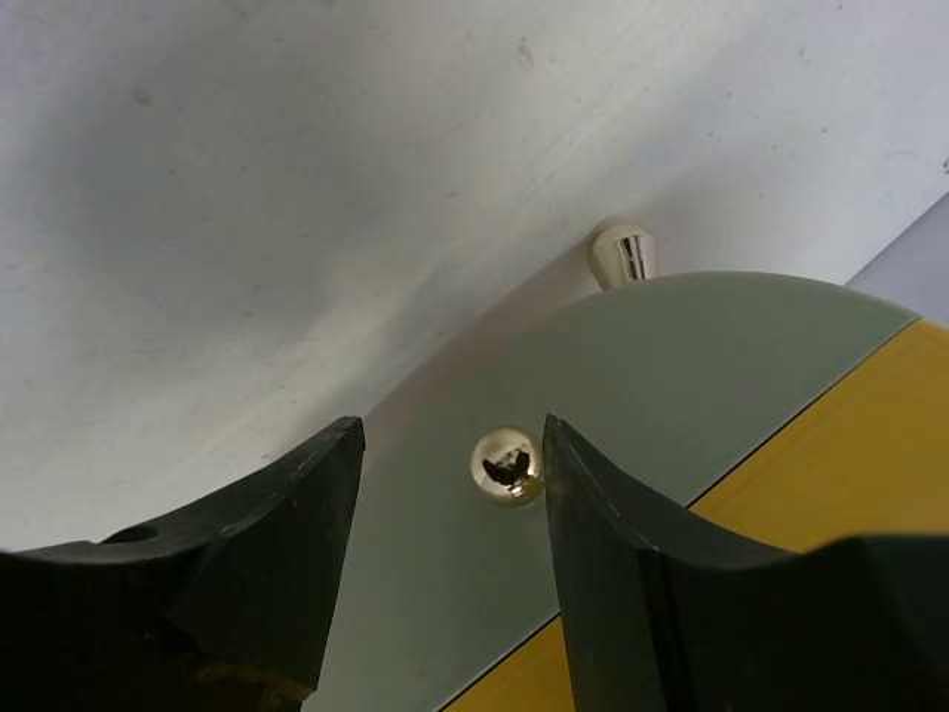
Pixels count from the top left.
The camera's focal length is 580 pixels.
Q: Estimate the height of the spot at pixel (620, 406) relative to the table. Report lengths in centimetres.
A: Its height is 6.4 centimeters.
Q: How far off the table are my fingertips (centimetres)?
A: I'd estimate 5.0 centimeters.
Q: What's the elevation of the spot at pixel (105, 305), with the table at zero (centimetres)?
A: It's 0.0 centimeters up.
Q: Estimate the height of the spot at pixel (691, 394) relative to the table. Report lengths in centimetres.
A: Its height is 7.5 centimeters.
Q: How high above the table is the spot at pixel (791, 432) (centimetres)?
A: Its height is 9.9 centimeters.
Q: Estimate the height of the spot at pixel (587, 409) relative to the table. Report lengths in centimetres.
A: It's 5.9 centimeters up.
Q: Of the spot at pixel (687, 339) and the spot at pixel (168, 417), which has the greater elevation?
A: The spot at pixel (687, 339) is higher.
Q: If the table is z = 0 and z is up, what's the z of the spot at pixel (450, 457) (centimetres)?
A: Its height is 4.2 centimeters.
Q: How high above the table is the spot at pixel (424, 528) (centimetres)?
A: It's 5.5 centimeters up.
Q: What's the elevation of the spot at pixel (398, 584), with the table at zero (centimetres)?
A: It's 6.3 centimeters up.
